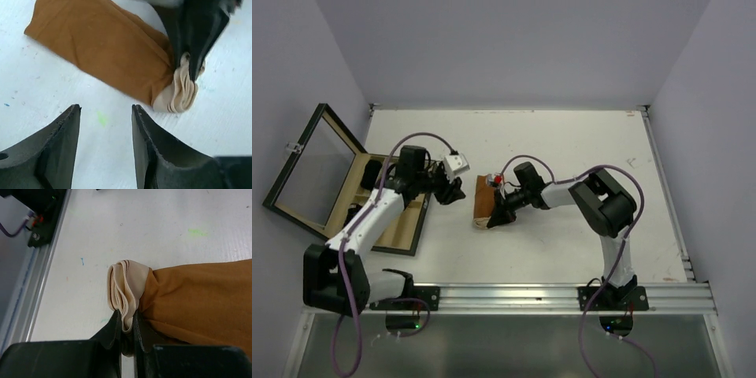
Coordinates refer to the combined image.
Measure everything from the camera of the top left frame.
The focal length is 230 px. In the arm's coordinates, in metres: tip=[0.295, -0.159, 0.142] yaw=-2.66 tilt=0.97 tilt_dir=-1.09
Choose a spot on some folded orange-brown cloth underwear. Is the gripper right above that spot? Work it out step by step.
Folded orange-brown cloth underwear: at (97, 41)
Spot straight below the gripper: (110, 104)
Offset right in the picture ≈ -0.017 m
Offset up in the picture ≈ 0.075 m
Picture right, in the arm's axes = (cos(yaw), sin(yaw)) = (cos(-2.66), sin(-2.66)) = (-0.886, -0.463)
Picture up, in the arm's axes = (-sin(yaw), cos(yaw)) = (0.463, -0.886)
Move = offset right × picture right + offset up × picture up = -0.017 × (-0.886, -0.463) + 0.075 × (0.463, -0.886) = (0.050, -0.059) m
New position = tip + move = (0.295, -0.159) + (0.050, -0.059) = (0.345, -0.218) m
Length of the move = √(0.050² + (-0.059)²) = 0.077 m
Lined up (within 0.02 m)? 0.077 ≥ 0.02, so no
